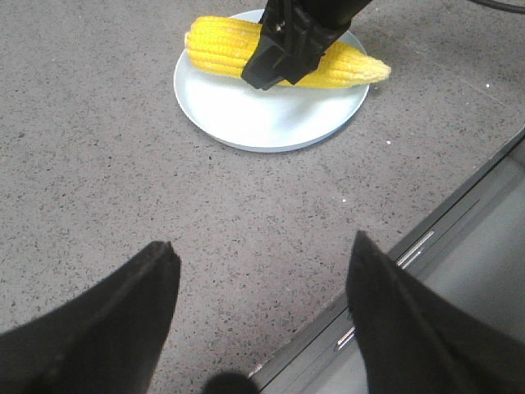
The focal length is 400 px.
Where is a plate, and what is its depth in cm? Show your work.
Position in the image: (283, 118)
Opposite edges: (175, 92), (343, 124)
Apparent size = √((343 − 175)² + (124 − 92)²) = 171 px
Real size ≈ 15.4 cm
Depth = focal length × real size ÷ apparent size = 400 × 15.4 ÷ 171 = 36.0 cm
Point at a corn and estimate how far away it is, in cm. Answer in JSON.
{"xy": [221, 44], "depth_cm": 35.9}
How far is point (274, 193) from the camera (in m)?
0.328
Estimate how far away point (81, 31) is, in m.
0.463
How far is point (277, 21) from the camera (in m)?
0.290
